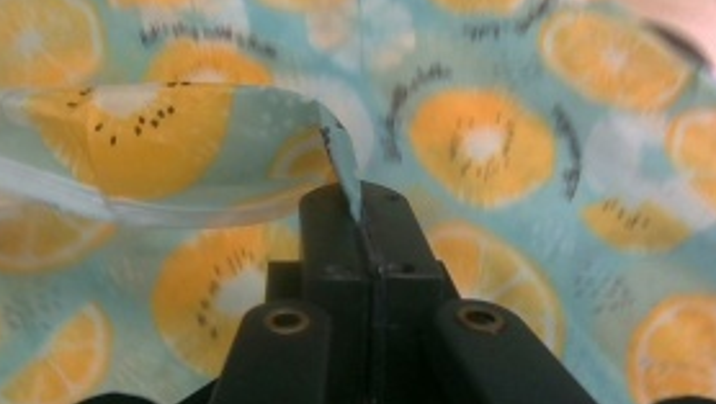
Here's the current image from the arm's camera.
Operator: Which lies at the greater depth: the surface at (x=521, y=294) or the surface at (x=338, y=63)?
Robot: The surface at (x=338, y=63)
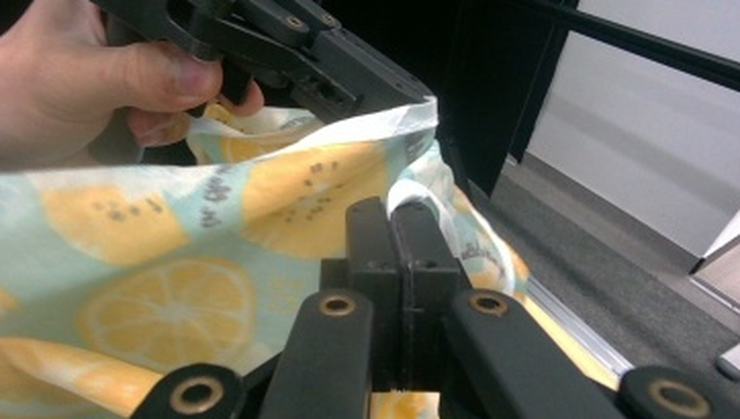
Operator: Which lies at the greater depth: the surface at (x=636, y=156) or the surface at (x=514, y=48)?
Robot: The surface at (x=636, y=156)
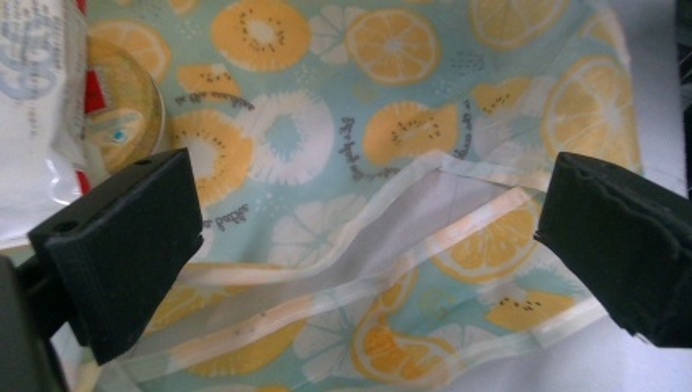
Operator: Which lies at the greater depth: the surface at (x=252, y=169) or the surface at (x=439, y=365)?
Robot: The surface at (x=252, y=169)
